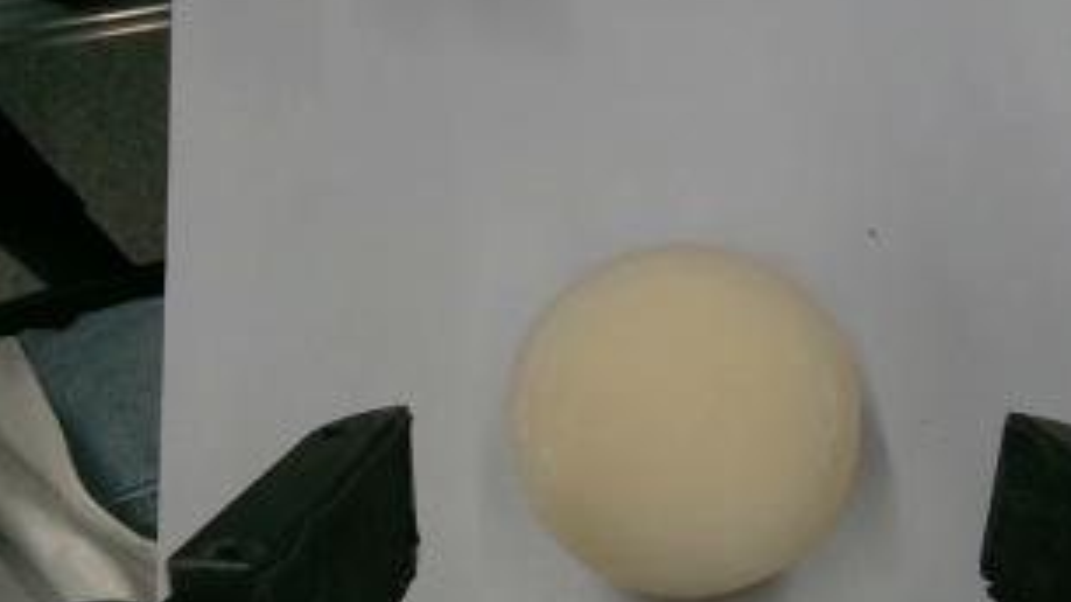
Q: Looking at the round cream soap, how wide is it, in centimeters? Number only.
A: 6.2
